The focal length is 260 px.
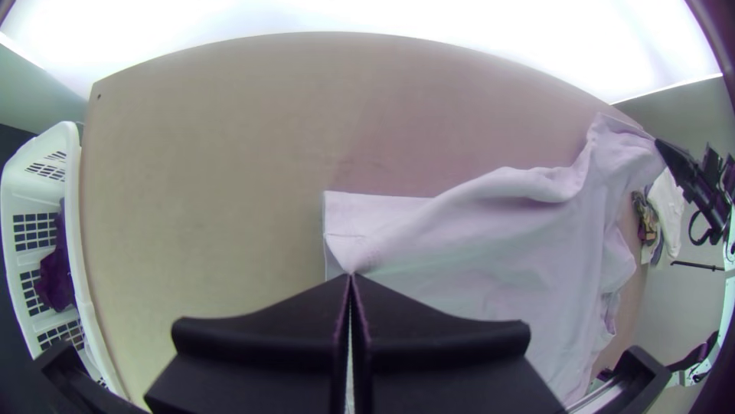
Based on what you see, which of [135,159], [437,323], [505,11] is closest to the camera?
[437,323]

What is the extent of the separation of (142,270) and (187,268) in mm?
60

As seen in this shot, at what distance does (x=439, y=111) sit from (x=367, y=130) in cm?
8.3

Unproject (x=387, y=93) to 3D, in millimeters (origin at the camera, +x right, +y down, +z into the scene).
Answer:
(38, -117, 242)

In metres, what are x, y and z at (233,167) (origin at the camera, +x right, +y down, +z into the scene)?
(-0.105, -0.040, 0.222)

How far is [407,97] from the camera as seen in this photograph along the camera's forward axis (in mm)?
245

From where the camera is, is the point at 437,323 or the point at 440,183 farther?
the point at 440,183

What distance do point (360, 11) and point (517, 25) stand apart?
0.859 ft

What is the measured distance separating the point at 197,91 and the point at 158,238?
15.1cm

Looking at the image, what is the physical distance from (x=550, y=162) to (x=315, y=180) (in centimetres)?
30.7

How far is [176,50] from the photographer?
0.21 metres

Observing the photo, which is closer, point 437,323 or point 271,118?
point 437,323

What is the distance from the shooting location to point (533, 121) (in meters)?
0.27

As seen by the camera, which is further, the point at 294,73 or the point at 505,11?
the point at 505,11

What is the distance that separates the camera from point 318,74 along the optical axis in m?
0.23

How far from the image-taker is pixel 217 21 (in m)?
0.22

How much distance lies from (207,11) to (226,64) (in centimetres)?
10.3

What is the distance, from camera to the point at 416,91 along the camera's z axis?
24.6 cm

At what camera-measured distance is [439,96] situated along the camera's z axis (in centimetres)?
25.0

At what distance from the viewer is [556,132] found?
0.916 ft

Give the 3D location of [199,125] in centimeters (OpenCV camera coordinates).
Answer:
(-14.4, -8.3, 21.6)

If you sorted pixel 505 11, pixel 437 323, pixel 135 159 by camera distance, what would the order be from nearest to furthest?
pixel 437 323, pixel 135 159, pixel 505 11

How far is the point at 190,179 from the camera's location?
0.22 meters
